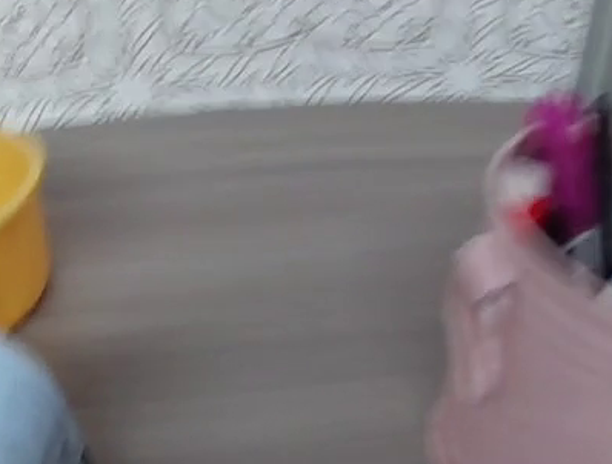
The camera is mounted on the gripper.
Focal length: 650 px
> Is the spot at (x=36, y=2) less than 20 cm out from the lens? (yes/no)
no
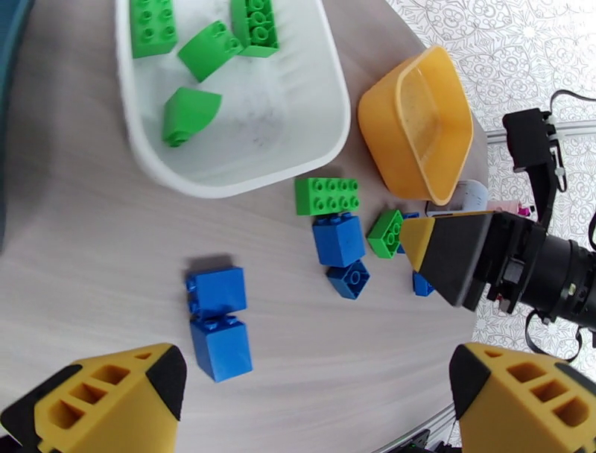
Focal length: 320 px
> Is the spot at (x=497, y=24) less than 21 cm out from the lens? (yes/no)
no
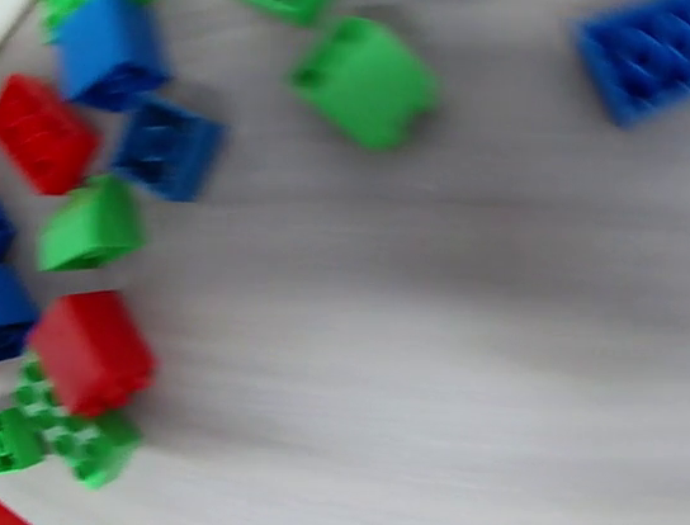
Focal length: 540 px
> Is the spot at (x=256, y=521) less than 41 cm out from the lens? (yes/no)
yes
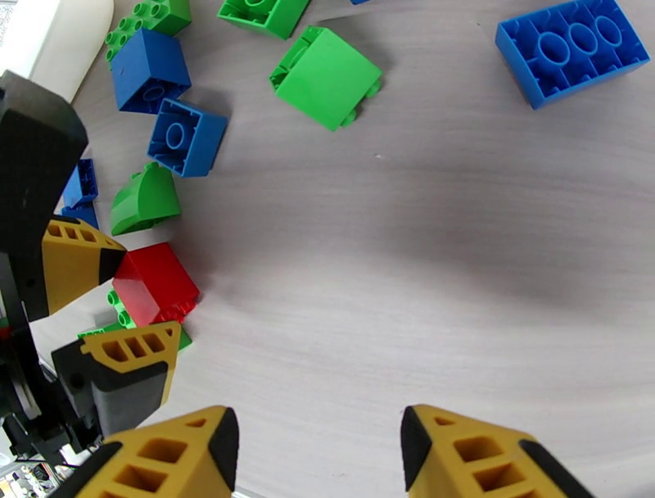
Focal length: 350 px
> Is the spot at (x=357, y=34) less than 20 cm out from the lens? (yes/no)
yes
